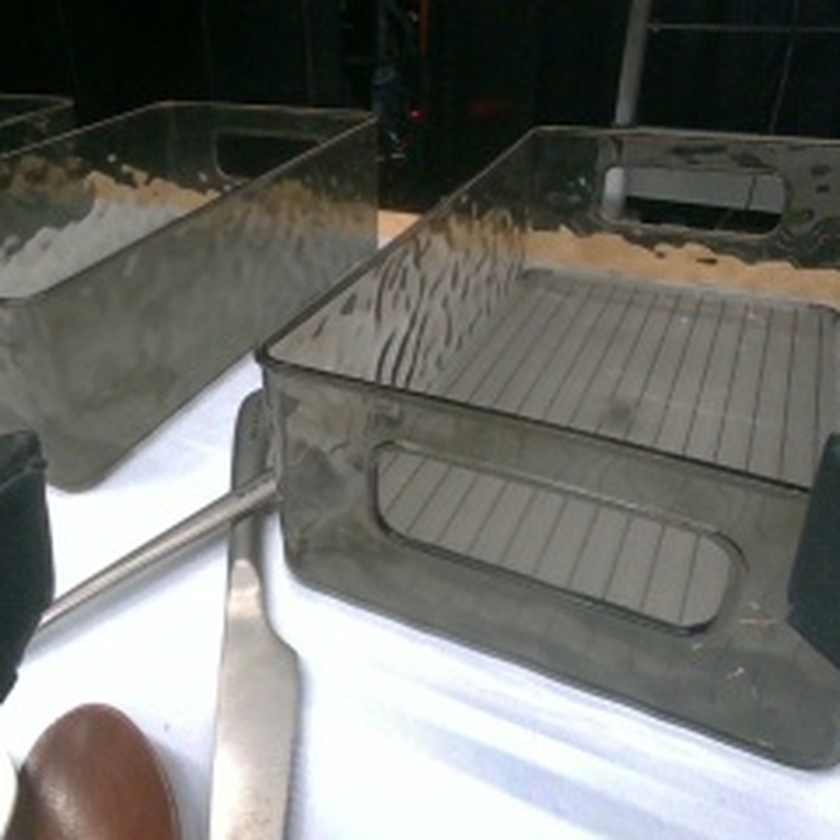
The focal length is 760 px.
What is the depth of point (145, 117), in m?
0.462
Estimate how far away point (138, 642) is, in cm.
21.7
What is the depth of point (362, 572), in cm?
21.3
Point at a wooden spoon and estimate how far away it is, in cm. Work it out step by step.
Pixel: (92, 778)
Endpoints: (19, 771), (162, 771)
Size in pixels = 162 − 19 = 143 px
True size ≈ 3.1 cm
Depth = focal length × true size / size in pixels = 760 × 3.1 / 143 = 16.5 cm
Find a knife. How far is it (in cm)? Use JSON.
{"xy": [246, 796], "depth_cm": 17.2}
